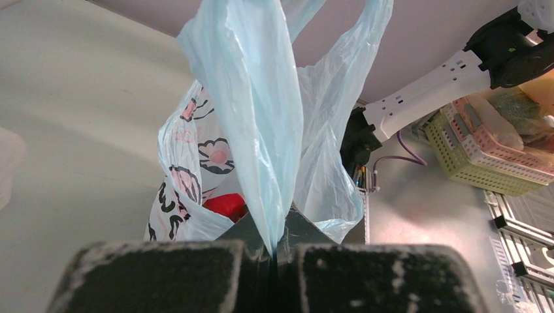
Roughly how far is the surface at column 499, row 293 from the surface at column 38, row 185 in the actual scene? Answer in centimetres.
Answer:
approximately 86.1 centimetres
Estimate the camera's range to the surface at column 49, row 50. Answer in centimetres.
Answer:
approximately 56.3 centimetres
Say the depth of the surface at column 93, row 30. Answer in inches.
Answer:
approximately 25.3 inches
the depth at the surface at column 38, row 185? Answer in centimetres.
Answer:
approximately 40.5 centimetres
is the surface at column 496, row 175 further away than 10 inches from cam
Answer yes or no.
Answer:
yes
